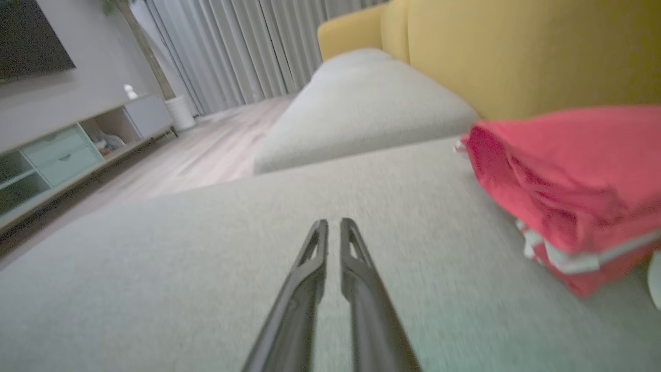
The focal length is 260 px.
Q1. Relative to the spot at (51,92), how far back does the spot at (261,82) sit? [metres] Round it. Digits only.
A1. 1.51

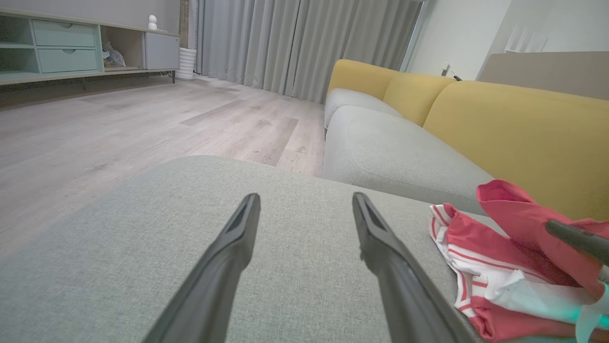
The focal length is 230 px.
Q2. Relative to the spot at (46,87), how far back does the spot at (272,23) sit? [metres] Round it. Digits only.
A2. 1.54

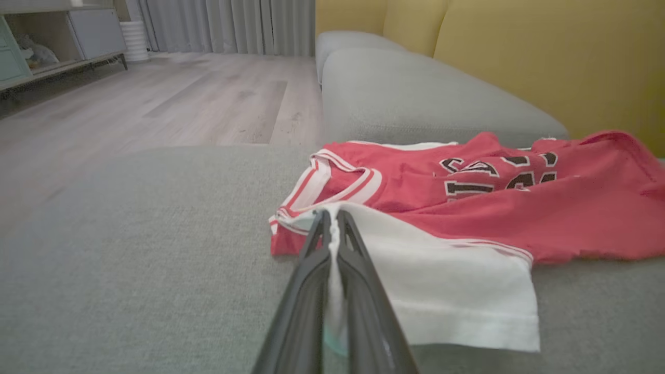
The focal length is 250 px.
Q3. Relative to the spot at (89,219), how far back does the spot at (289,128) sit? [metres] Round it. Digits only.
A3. 1.10

